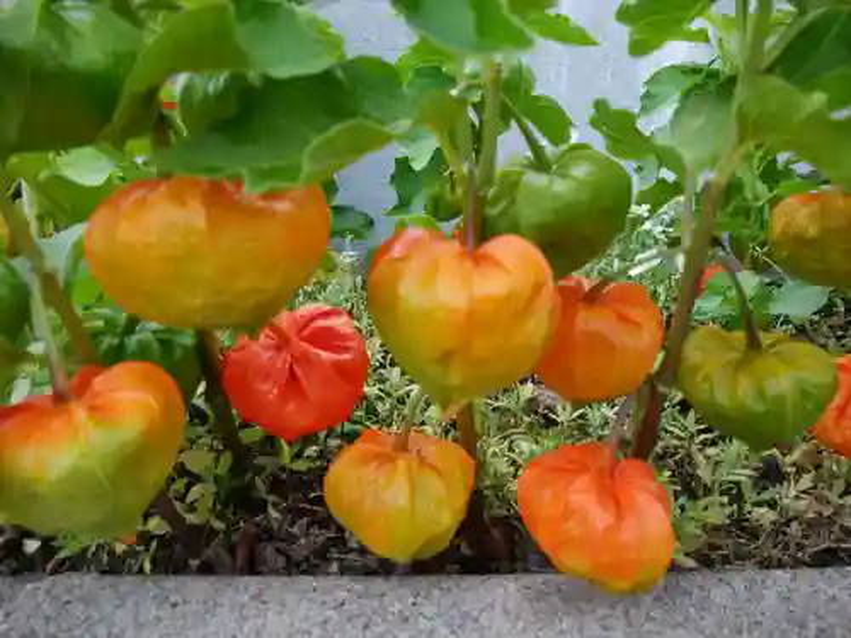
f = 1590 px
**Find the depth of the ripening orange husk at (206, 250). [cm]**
40.0 centimeters

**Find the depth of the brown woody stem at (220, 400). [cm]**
53.7 centimeters

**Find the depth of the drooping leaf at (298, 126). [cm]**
40.5 centimeters

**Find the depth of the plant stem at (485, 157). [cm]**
45.3 centimeters

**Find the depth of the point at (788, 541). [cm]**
57.2 centimeters

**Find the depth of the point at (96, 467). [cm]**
41.2 centimeters

